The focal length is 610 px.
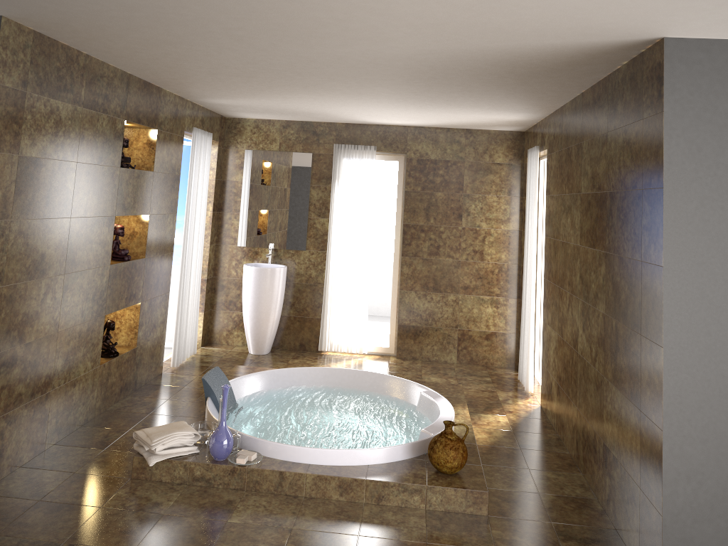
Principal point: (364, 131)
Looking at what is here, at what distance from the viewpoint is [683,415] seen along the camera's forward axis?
2.72 m

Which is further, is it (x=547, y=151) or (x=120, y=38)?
(x=547, y=151)

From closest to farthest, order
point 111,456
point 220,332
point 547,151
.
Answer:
point 111,456 < point 547,151 < point 220,332

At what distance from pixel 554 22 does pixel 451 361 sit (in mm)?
4711

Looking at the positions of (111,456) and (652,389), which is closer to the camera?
(652,389)

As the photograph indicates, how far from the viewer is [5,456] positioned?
3420 millimetres

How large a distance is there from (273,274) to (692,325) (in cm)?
437

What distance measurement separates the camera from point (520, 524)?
10.6 feet

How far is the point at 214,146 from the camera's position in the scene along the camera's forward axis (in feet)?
22.2

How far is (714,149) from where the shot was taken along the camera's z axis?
2837 mm

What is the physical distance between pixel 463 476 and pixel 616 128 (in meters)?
2.18

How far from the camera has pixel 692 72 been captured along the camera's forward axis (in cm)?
288

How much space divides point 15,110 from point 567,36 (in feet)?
9.66

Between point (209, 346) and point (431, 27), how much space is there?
498 cm

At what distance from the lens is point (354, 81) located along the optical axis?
14.6 feet

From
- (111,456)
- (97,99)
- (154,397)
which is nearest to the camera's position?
(111,456)

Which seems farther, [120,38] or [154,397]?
[154,397]

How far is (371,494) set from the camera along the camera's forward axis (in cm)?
337

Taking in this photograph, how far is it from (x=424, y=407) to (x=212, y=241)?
3115mm

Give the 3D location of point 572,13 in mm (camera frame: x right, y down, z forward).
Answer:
(902, -509, 2655)

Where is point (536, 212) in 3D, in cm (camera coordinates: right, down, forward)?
(160, 76, 571)

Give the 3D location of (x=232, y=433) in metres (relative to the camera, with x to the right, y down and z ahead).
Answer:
(-0.81, 1.85, 3.76)

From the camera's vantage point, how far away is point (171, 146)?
18.0 feet
